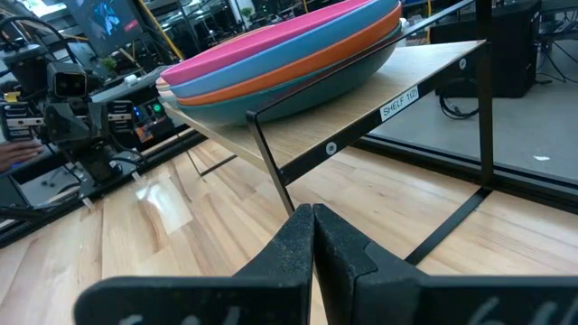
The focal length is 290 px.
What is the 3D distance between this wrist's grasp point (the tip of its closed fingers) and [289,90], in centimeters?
9.3

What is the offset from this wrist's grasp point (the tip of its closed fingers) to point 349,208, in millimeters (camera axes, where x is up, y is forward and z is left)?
(-37, 241, -66)

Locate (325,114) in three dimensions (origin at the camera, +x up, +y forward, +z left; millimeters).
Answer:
(34, 204, -27)

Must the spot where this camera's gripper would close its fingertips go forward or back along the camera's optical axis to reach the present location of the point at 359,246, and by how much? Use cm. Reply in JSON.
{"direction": "back", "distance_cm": 3.9}

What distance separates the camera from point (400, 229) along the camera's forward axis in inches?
11.73

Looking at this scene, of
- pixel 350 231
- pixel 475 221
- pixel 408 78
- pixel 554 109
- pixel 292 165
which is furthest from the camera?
pixel 554 109

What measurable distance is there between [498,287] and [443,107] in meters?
2.64

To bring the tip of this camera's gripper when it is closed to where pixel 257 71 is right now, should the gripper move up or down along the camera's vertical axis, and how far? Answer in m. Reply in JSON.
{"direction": "up", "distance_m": 0.073}

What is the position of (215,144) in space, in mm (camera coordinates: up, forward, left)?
(43, 697, 169)

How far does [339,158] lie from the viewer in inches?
18.20

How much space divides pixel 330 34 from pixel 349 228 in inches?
5.16

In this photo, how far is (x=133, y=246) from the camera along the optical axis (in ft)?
1.41

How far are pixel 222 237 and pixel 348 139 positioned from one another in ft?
0.84

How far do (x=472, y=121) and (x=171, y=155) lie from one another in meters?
2.20

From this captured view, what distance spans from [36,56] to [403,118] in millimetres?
2512

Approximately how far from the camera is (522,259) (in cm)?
22.8

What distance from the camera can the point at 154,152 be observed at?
2.412 feet

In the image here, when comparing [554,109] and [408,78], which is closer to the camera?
[408,78]

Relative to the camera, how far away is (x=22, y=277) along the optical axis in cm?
45.4

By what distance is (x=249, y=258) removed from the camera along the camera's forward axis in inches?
13.03

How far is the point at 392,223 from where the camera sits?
12.16 inches

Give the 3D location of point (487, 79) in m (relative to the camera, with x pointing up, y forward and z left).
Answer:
(0.076, 0.265, -0.185)

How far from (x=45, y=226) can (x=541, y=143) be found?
2.28 m

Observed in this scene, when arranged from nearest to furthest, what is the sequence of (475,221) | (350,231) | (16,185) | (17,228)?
(350,231)
(475,221)
(17,228)
(16,185)

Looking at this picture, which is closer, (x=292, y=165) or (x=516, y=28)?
(x=292, y=165)

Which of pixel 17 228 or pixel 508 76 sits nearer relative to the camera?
pixel 17 228

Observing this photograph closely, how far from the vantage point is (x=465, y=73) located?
259 millimetres
